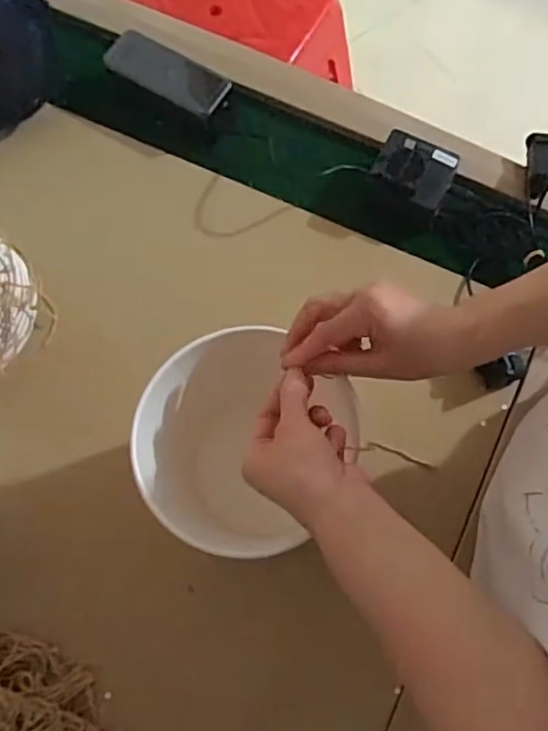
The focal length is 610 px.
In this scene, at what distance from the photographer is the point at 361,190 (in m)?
0.610

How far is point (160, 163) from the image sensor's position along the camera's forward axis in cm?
67.7

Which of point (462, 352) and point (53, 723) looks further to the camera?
point (53, 723)

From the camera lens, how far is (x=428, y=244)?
61.7 cm

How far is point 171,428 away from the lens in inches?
19.23

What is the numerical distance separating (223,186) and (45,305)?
0.697 feet

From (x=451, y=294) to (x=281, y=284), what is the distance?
177mm

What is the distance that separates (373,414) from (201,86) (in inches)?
15.14

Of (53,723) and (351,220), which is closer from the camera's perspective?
(53,723)

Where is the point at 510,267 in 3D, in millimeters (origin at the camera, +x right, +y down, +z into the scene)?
(242, -98, 590)

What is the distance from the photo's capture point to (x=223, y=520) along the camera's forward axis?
0.430 m

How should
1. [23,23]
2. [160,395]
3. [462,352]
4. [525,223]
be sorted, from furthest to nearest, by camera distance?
[23,23] > [525,223] > [160,395] > [462,352]

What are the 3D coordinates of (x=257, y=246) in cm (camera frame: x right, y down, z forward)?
(-1.1, -12.1, 64.3)

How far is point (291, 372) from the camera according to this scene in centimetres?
42.6

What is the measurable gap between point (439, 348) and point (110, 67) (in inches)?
19.21

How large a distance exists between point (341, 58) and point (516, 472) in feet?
2.749

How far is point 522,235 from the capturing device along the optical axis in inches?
23.30

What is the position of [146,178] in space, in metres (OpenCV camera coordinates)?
(-0.124, -0.191, 0.664)

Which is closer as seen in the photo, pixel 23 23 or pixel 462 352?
pixel 462 352

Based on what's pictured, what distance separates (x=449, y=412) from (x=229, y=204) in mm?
308

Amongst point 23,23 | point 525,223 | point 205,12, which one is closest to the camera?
point 525,223

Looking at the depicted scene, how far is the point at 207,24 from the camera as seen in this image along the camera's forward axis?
96.5cm

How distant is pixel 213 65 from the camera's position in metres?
0.702
